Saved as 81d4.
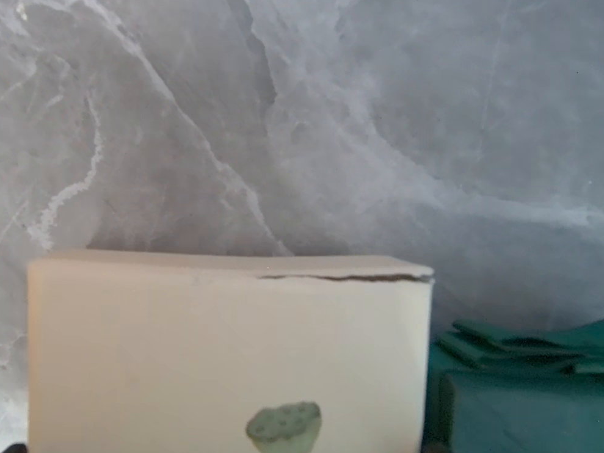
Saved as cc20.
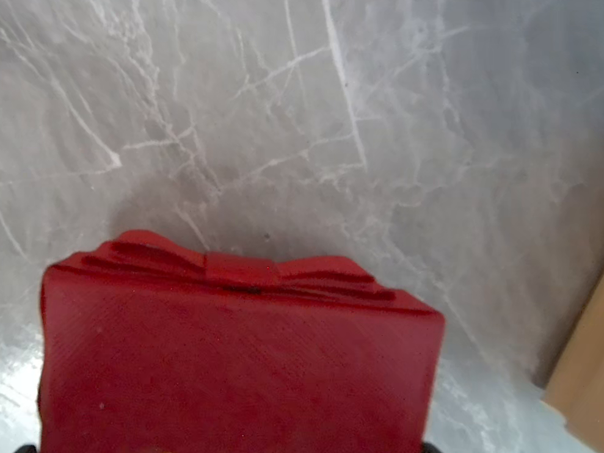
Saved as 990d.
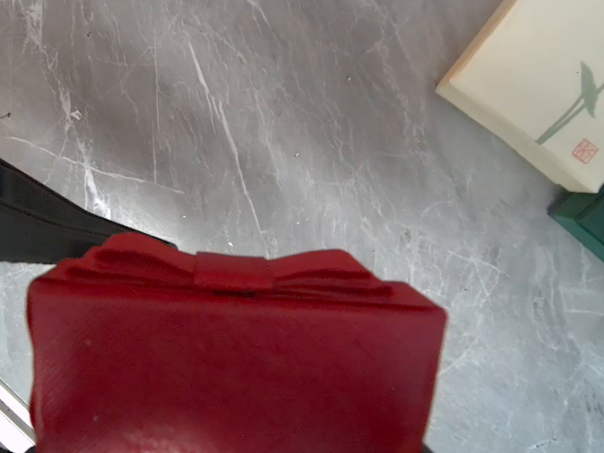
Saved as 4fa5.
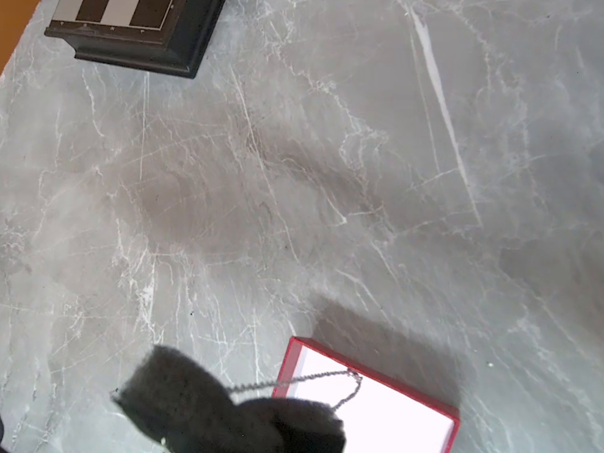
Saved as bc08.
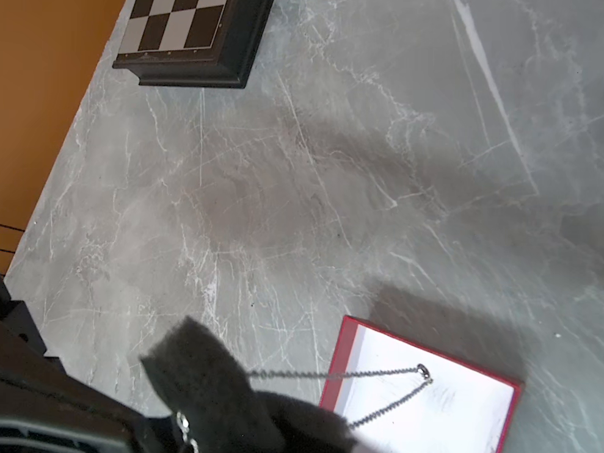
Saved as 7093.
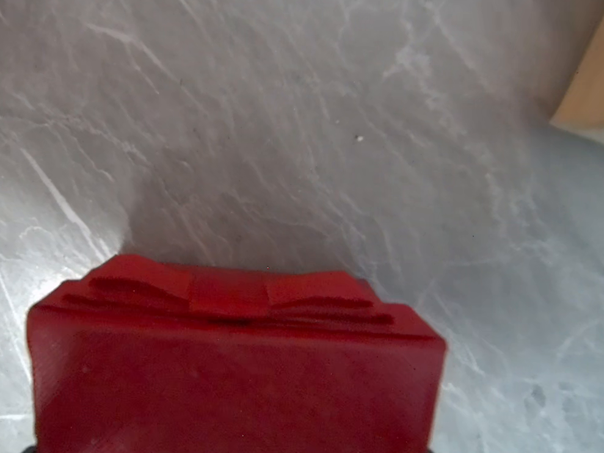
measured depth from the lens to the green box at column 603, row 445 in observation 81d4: 0.111 meters.
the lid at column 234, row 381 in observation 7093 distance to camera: 0.081 meters.
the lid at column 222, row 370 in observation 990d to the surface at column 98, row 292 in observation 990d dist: 0.028 meters.
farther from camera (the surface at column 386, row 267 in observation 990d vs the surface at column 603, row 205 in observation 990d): The surface at column 386, row 267 in observation 990d.
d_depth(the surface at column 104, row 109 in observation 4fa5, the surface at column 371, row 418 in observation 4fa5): 0.120 meters.
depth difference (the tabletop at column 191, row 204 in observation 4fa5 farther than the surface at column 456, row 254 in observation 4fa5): 0.059 meters.
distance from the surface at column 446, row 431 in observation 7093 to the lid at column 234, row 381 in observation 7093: 0.097 meters.
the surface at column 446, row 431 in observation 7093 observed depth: 0.148 meters.
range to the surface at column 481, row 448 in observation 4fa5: 0.212 meters.
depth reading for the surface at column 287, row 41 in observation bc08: 0.342 meters.
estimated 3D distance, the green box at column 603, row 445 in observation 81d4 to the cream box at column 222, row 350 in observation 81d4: 0.093 meters.
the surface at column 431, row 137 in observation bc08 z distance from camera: 0.268 meters.
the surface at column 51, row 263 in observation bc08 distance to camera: 0.443 meters.
